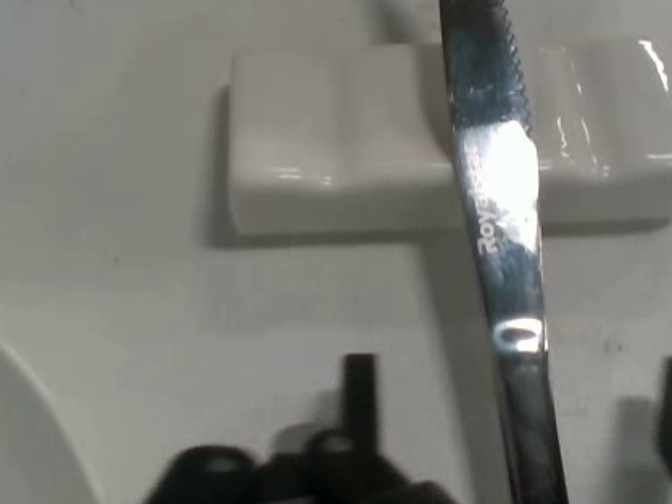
The distance between the lens and the spot at [431, 161] is 20cm.
The depth of the spot at [605, 450] is 20cm.
From the lens, the spot at [638, 280] is about 22cm away.
The z-distance from the camera to the spot at [551, 375] is 21cm.
The spot at [223, 372] sits 20cm from the camera.
